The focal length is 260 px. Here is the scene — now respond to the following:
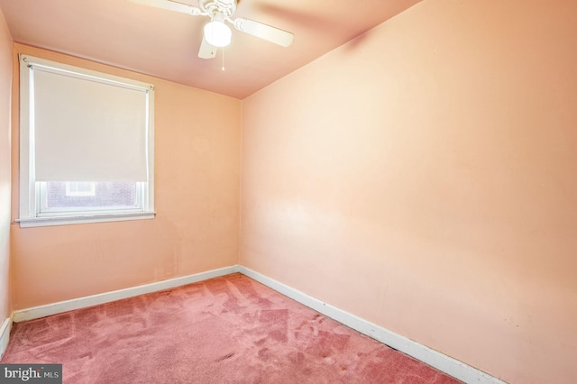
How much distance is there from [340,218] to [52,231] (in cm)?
274

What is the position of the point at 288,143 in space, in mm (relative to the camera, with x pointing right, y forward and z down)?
(5, 2938, -551)

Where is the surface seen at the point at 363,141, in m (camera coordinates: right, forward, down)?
(0.64, 2.18, -0.43)

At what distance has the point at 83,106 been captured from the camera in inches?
100

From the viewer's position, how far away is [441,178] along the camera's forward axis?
1744 mm

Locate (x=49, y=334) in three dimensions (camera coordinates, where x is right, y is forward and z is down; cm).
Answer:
(-197, 211, 117)

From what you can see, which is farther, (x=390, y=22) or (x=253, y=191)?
(x=253, y=191)

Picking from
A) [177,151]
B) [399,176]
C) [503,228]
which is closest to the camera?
[503,228]

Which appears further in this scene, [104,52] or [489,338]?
[104,52]

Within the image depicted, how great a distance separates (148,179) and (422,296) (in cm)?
295

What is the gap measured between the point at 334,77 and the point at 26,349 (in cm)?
331

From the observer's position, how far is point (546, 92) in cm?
136

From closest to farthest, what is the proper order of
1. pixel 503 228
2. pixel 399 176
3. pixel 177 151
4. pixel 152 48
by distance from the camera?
1. pixel 503 228
2. pixel 399 176
3. pixel 152 48
4. pixel 177 151

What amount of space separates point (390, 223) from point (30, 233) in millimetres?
3201

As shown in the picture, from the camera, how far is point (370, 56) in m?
2.12

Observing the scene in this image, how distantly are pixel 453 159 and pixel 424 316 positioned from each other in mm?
1116

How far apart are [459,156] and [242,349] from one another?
2.06 m

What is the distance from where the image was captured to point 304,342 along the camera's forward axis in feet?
6.74

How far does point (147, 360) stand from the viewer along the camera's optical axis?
6.01 feet

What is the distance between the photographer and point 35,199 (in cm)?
239

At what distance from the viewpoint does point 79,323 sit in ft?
7.57

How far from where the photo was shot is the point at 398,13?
192 centimetres

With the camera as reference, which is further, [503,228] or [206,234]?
[206,234]
